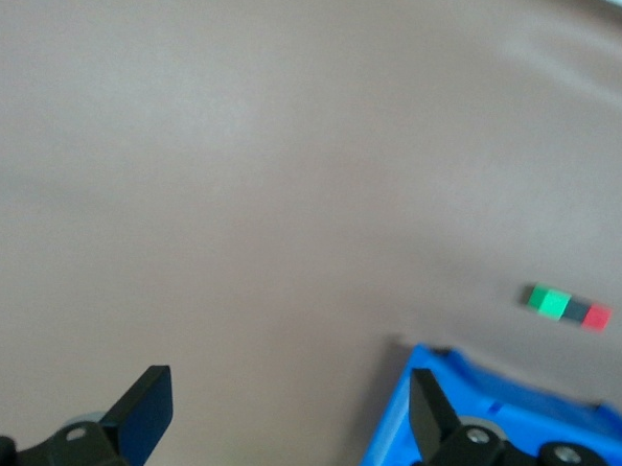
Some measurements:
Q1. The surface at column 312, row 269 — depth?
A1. 61.0 centimetres.

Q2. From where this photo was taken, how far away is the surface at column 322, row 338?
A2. 62.6 centimetres.

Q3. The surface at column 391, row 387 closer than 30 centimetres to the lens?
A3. No.

